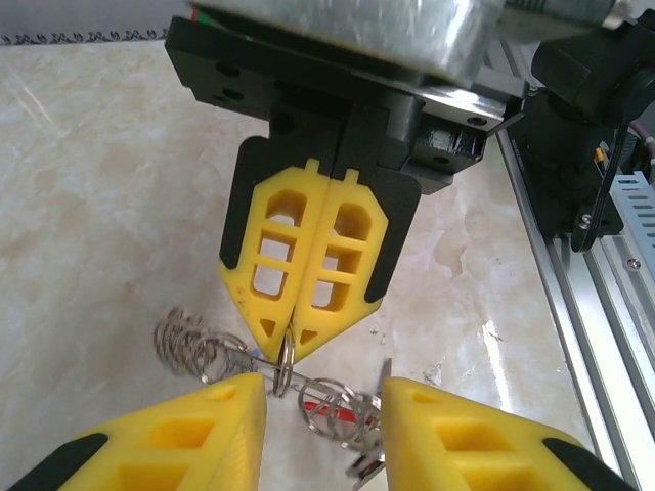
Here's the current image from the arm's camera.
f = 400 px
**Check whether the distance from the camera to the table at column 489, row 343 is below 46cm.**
Yes.

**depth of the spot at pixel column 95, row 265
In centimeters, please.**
36.8

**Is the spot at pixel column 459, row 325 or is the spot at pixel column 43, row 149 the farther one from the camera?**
spot at pixel column 43, row 149

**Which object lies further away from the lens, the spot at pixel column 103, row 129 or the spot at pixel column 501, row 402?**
spot at pixel column 103, row 129

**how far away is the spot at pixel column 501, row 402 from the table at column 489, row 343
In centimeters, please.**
4.4

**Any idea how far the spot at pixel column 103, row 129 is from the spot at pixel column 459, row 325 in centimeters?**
43.9

